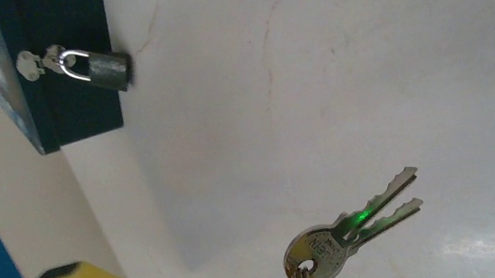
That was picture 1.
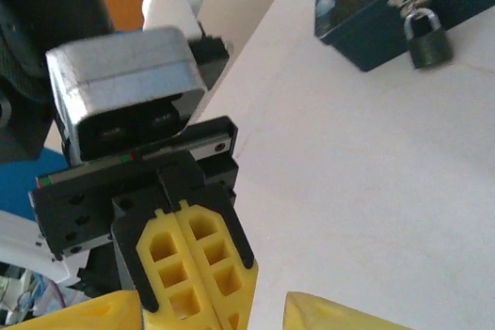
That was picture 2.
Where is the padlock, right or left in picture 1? left
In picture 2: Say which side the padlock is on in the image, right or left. right
